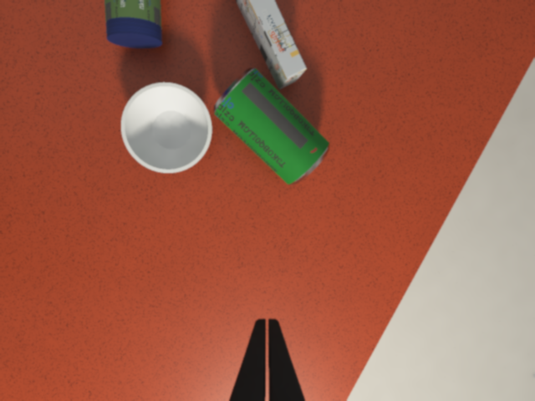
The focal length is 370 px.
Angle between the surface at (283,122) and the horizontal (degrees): 16
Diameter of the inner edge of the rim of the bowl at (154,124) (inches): 3.5
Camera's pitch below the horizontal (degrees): 81
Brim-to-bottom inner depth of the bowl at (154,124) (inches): 1.2
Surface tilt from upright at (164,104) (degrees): 44
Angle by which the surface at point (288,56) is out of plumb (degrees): 90
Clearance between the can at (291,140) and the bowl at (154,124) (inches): 0.2
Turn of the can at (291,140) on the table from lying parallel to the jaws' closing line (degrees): 44
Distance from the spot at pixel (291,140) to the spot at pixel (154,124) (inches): 6.4
